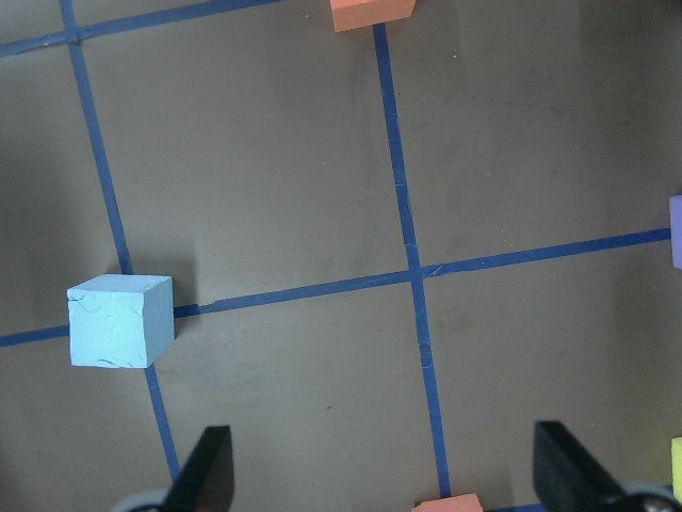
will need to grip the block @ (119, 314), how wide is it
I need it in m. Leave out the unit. 0.078
